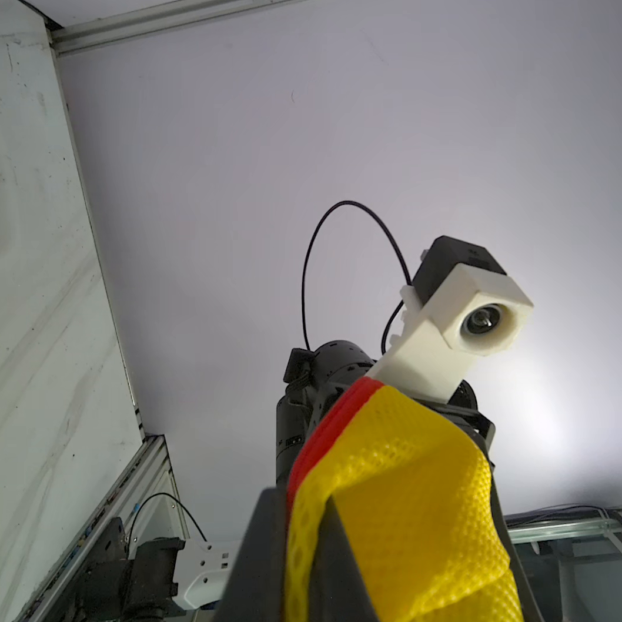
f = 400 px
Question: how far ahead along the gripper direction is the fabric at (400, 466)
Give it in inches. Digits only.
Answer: 0.3

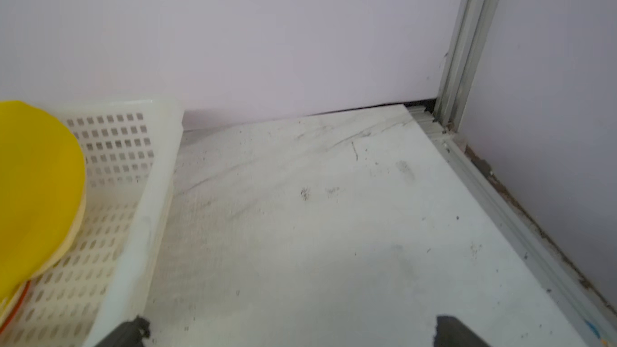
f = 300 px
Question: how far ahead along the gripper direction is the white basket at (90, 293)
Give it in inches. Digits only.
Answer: 5.2

